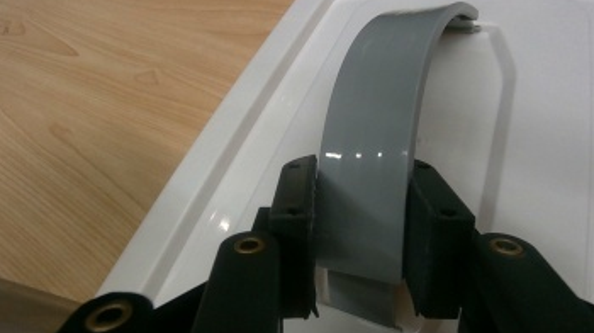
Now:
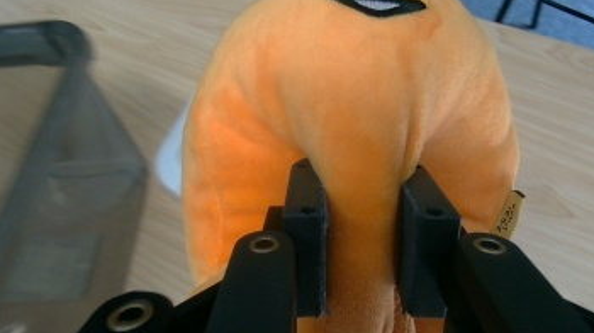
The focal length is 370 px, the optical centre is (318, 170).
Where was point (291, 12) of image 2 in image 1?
out of view
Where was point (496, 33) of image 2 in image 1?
out of view
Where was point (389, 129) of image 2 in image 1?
moved
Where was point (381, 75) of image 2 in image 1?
out of view
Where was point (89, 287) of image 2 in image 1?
out of view
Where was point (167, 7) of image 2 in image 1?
[170, 7]
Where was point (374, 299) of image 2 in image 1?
moved
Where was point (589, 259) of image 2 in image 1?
out of view
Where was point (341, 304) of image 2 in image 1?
moved
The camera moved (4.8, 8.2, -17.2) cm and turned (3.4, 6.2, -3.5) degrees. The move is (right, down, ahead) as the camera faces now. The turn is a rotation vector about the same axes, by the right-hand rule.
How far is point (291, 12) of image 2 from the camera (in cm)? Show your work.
Match in image 1: out of view, so can't triangulate
Depth ~ 9.5 cm
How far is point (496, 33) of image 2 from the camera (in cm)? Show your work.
Match in image 1: out of view, so can't triangulate
Depth ~ 37.4 cm
